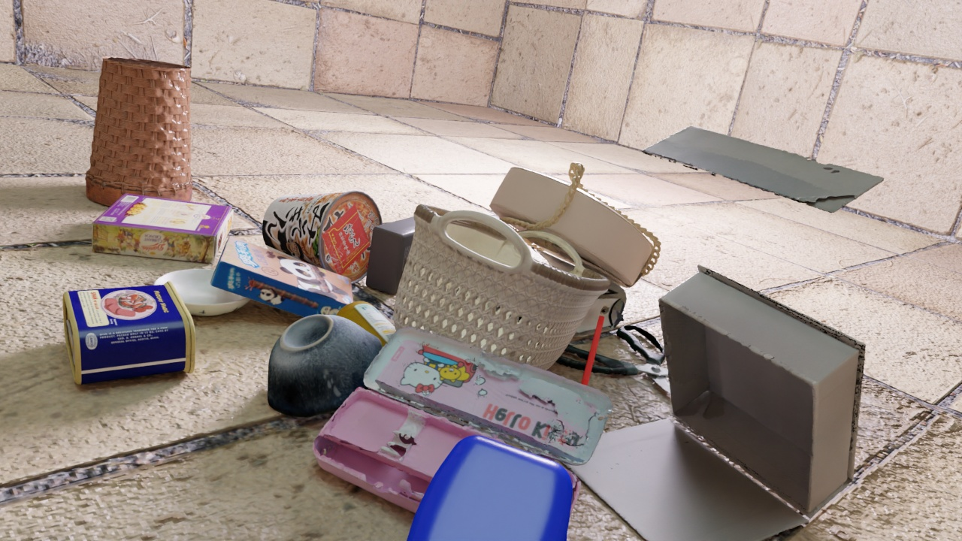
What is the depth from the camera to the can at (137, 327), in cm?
62.9
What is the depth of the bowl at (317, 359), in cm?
61.4
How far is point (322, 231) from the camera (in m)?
0.859
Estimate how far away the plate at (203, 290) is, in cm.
76.2
